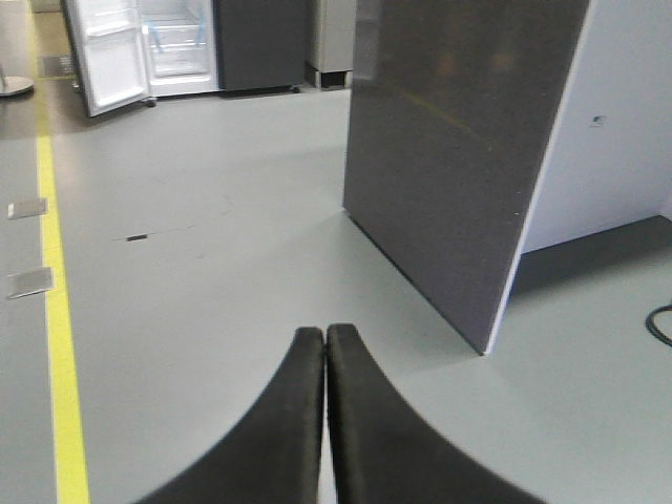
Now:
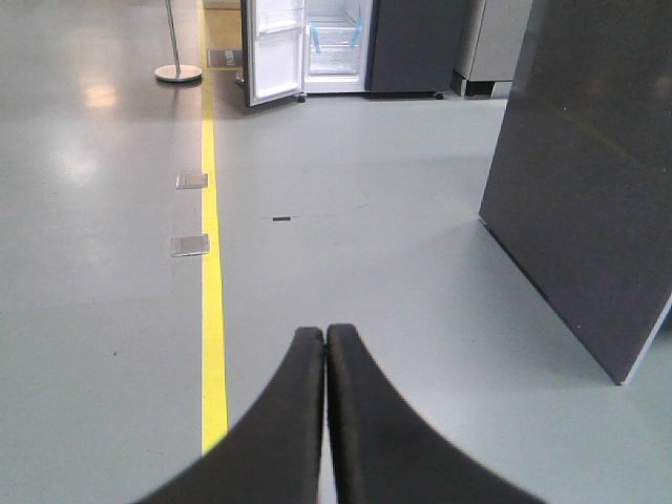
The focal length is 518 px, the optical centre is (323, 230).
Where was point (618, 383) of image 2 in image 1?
[481, 354]
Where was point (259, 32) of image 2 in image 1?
[88, 35]
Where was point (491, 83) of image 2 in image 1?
[344, 73]
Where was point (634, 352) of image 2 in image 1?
[490, 322]
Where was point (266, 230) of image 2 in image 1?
[119, 253]
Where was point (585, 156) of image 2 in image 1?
[425, 142]
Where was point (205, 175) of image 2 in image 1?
[43, 200]
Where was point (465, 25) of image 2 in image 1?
[311, 17]
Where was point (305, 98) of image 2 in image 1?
[154, 102]
